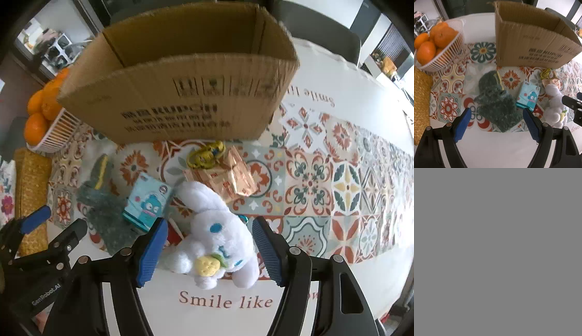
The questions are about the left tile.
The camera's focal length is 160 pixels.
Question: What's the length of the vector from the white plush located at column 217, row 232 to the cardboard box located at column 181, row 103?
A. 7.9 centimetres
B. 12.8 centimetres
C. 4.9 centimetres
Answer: B.

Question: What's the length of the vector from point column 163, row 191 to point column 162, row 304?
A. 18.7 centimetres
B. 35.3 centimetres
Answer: A.

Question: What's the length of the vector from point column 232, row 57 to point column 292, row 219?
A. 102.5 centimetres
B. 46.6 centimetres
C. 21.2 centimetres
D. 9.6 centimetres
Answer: C.

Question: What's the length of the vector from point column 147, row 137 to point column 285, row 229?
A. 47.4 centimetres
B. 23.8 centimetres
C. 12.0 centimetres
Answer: B.

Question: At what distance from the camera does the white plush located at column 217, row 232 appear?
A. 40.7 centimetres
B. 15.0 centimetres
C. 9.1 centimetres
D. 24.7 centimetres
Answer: B.

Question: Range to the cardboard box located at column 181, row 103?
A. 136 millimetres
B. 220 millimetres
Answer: A.

